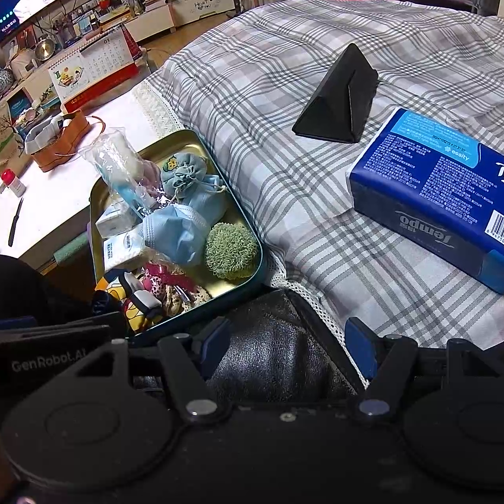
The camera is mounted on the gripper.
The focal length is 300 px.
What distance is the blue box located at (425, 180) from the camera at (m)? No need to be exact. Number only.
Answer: 0.19
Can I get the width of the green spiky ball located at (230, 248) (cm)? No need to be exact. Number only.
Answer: 5
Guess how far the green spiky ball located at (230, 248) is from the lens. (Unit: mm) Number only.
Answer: 292
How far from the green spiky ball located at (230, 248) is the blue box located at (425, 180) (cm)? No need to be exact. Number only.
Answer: 19
